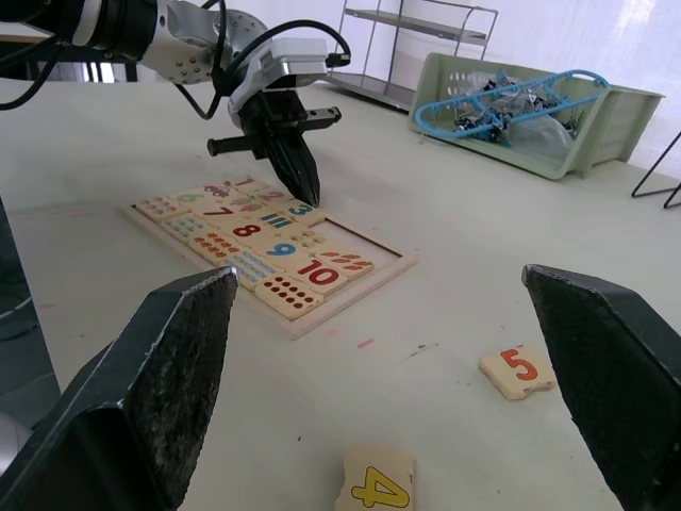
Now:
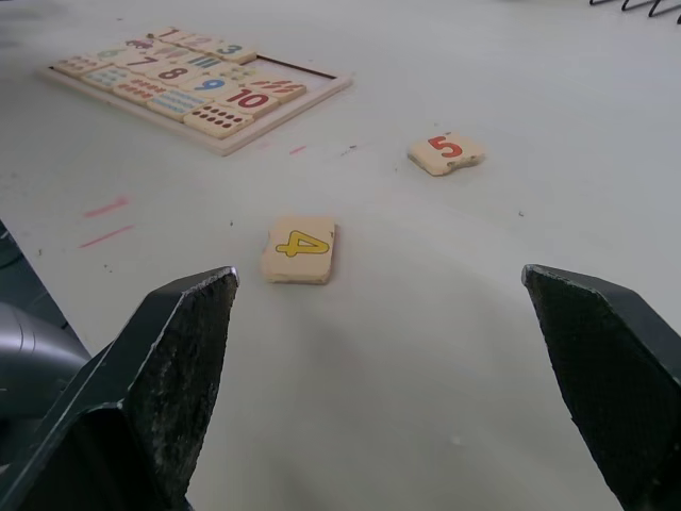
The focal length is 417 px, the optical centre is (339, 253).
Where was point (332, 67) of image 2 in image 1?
[397, 241]
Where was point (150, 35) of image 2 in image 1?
[227, 183]
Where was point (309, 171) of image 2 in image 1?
[379, 376]
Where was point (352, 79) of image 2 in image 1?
[417, 257]
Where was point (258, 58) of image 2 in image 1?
[325, 220]
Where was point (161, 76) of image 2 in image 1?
[235, 232]
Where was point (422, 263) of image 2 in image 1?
out of view
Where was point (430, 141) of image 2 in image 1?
[502, 354]
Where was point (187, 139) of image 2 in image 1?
[257, 314]
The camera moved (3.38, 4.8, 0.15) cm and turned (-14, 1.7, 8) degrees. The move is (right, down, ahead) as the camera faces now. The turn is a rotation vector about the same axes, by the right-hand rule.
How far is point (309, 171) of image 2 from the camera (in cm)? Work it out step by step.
In image 1: (379, 376)
Lens distortion: small
Corrected for the turn = (379, 376) rotated by (14, -1.7, -8) degrees = (374, 265)
Parallax in y = 265 − 171 = 94 px
Pixels from centre = 265 − 253 = 12 px
Depth = (focal length × move down − pixels from centre × move ahead) / parallax = (417 × 4.8 − 12 × 0.15) / 94 = (2001.6 − 1.8) / 94 = 1999.8 / 94 = 21.3 cm
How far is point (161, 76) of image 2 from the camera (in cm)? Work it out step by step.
In image 1: (235, 232)
Lens distortion: small
Corrected for the turn = (235, 232) rotated by (14, -1.7, -8) degrees = (208, 143)
Parallax in y = 143 − 76 = 67 px
Pixels from centre = 143 − 253 = -110 px
Depth = (focal length × move down − pixels from centre × move ahead) / parallax = (417 × 4.8 − (-110) × 0.15) / 67 = (2001.6 − (-16.5)) / 67 = 2018.1 / 67 = 30.1 cm
